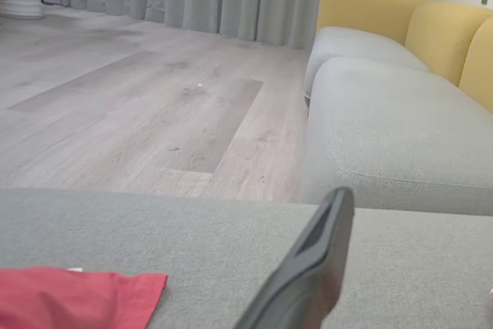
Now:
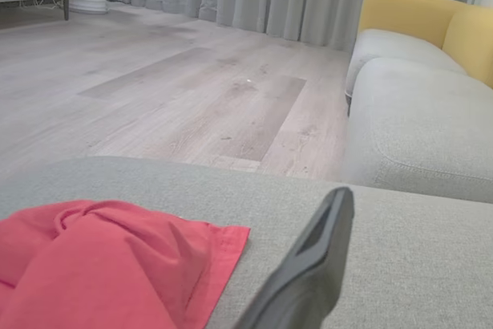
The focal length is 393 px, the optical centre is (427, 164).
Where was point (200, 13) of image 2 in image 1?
[147, 14]
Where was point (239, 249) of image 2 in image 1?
[152, 304]
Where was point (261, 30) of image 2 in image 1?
[214, 30]
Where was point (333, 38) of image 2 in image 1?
[292, 37]
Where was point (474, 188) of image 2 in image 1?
[437, 196]
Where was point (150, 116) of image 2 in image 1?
[88, 129]
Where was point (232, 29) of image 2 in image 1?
[182, 30]
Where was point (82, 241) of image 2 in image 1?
out of view
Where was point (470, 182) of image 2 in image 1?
[434, 189]
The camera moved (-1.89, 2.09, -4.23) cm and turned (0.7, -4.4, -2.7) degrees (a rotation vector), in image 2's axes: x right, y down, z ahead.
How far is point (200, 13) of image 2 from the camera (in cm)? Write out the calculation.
Same point in image 1: (147, 14)
Lens distortion: too large to triangulate
Depth by eye ≈ 337.6 cm
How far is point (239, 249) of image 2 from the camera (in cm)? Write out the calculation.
Same point in image 1: (152, 304)
Lens distortion: too large to triangulate
Depth by eye ≈ 31.7 cm
